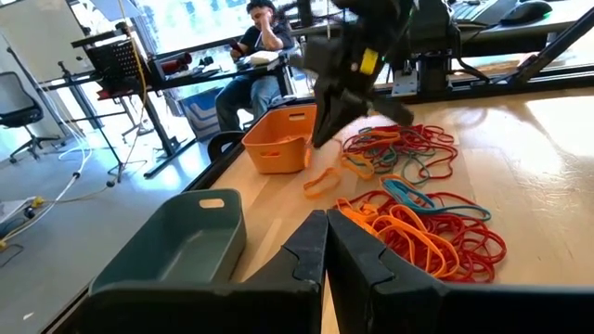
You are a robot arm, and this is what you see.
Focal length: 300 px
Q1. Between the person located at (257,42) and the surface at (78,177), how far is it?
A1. 224.8 centimeters.

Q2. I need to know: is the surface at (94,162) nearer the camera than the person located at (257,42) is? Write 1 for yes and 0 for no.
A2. 0

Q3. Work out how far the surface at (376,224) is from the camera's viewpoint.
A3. 31.0 centimeters.

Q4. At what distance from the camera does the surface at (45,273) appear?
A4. 173.5 centimeters.

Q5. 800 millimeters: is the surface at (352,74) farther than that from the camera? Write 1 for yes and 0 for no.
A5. 0

